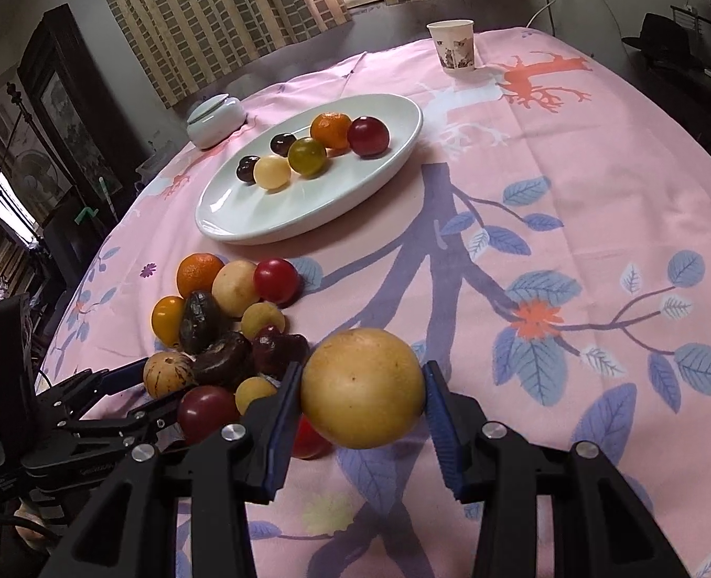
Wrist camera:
sensor-to-pixel (517, 306) distance	15.6cm
range to pixel (532, 127)	24.3cm
pixel (205, 126) z-depth	55.6cm
depth offset pixel (174, 278) relative to pixel (546, 452)	23.9cm
real distance pixel (517, 306) to pixel (205, 126)	66.3cm
less depth (pixel (285, 238) vs pixel (396, 253))	pixel (396, 253)
